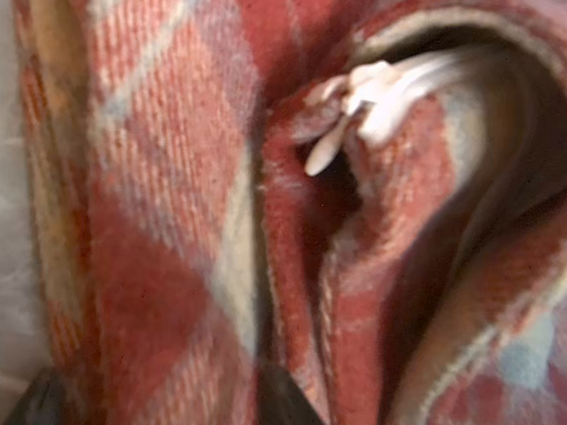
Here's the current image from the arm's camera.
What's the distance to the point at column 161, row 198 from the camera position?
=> Relative to the camera, the point at column 161, row 198 sits at a depth of 77 mm.
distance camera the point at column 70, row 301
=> Along the camera's viewing axis, the point at column 70, row 301 is 89 mm out.
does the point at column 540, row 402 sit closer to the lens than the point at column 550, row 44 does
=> No
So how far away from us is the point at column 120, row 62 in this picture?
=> The camera is separated from the point at column 120, row 62 by 65 mm.
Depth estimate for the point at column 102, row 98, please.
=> In camera coordinates, the point at column 102, row 98 has a depth of 65 mm.
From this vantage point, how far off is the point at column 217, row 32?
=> From where the picture was taken, the point at column 217, row 32 is about 79 mm away.
